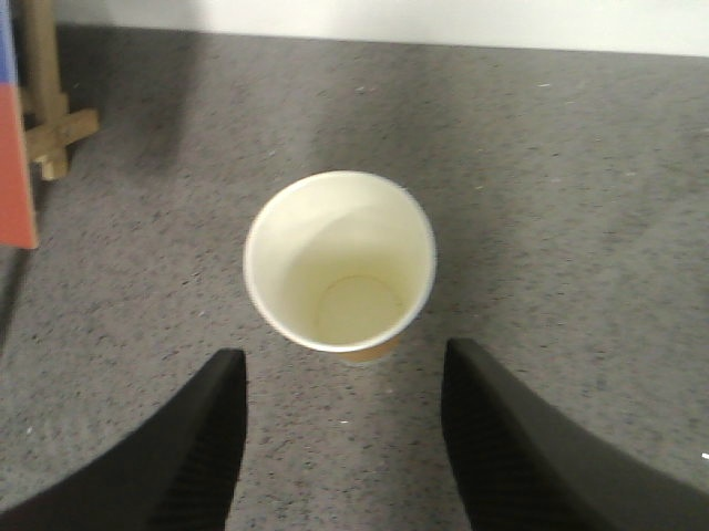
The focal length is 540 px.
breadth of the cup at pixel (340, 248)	9 cm
